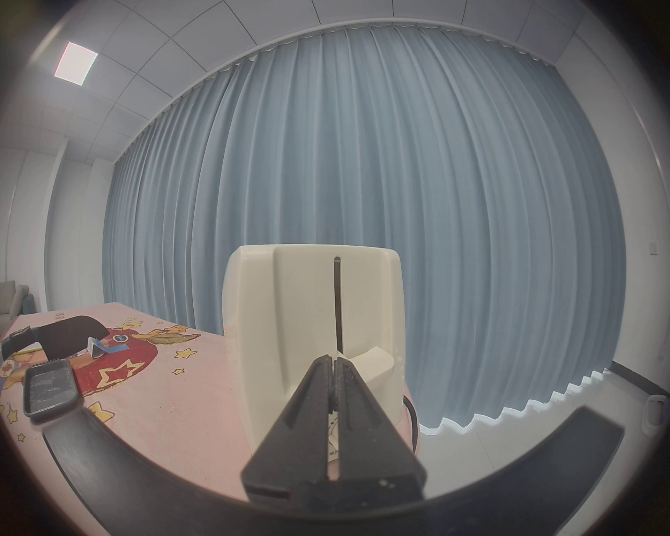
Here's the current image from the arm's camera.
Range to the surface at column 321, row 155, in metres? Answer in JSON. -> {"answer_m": 0.795}
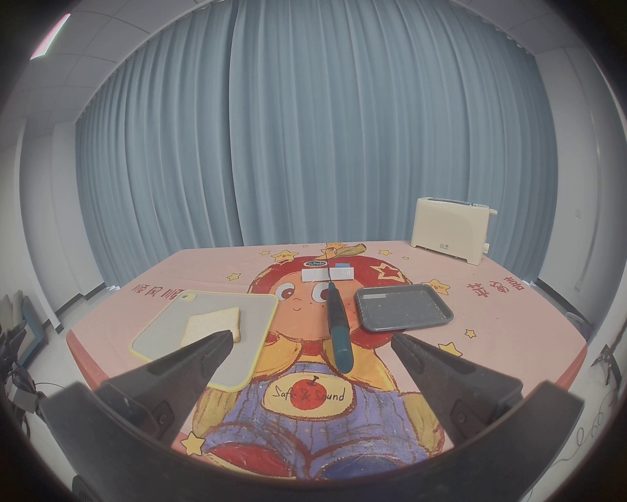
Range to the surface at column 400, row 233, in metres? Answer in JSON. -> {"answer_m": 1.066}
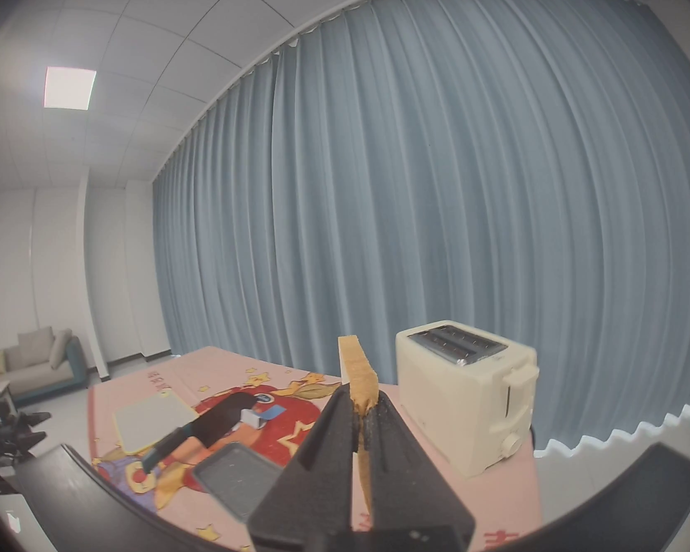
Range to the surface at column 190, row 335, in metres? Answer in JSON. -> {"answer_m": 2.277}
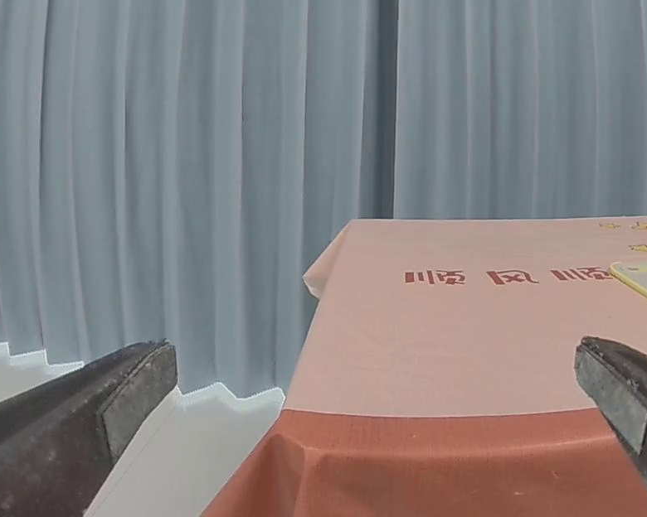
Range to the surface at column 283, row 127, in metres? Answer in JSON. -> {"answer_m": 1.218}
